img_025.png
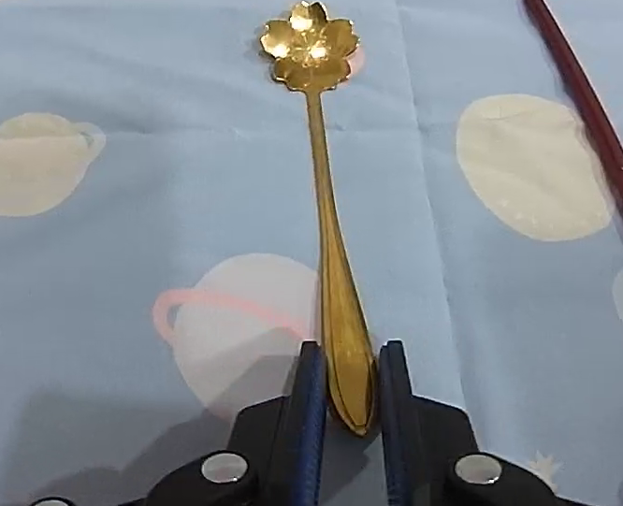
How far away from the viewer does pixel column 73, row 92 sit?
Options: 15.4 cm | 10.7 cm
15.4 cm
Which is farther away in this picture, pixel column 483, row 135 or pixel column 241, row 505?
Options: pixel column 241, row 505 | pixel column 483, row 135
pixel column 483, row 135
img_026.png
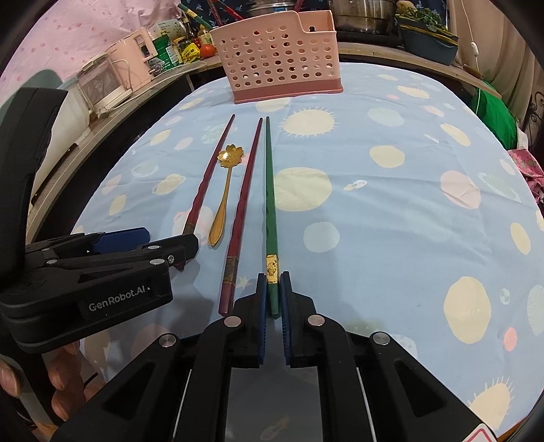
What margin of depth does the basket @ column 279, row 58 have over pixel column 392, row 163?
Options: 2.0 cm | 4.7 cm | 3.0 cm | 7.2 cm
7.2 cm
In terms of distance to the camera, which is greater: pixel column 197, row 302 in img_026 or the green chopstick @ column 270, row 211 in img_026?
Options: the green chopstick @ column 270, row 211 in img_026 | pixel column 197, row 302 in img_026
the green chopstick @ column 270, row 211 in img_026
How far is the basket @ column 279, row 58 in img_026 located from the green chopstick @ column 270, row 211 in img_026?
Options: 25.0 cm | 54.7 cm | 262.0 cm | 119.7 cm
25.0 cm
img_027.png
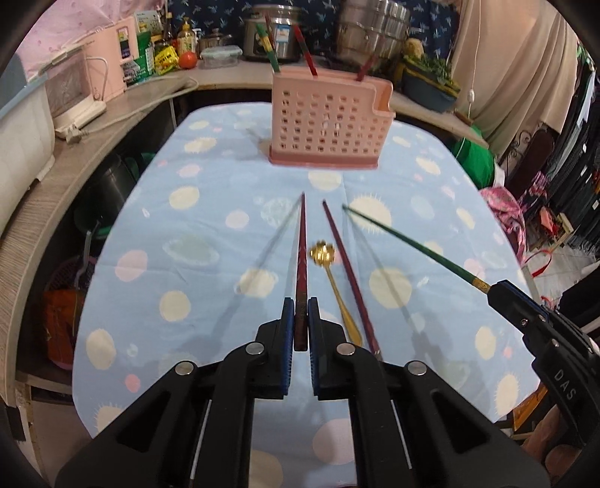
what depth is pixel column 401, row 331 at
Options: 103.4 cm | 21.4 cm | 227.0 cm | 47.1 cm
21.4 cm
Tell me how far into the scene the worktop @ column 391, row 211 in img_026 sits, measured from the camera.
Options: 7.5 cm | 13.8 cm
13.8 cm
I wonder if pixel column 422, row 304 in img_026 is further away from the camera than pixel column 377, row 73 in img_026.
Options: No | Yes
No
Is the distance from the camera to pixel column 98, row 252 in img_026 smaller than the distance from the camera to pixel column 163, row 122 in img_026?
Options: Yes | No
Yes
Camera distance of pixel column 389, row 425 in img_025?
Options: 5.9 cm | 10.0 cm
10.0 cm
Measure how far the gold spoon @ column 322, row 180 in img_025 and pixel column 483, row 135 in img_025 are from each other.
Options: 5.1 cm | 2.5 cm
5.1 cm
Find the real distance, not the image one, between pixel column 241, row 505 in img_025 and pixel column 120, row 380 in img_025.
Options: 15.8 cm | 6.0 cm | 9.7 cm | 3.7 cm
6.0 cm
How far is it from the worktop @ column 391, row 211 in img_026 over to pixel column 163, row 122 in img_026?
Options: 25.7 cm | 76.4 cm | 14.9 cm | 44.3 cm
44.3 cm
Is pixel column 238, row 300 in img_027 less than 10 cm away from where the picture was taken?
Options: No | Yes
No
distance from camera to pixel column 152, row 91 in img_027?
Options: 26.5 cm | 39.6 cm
39.6 cm
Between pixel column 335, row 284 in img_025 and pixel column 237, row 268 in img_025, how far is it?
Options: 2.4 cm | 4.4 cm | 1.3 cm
2.4 cm
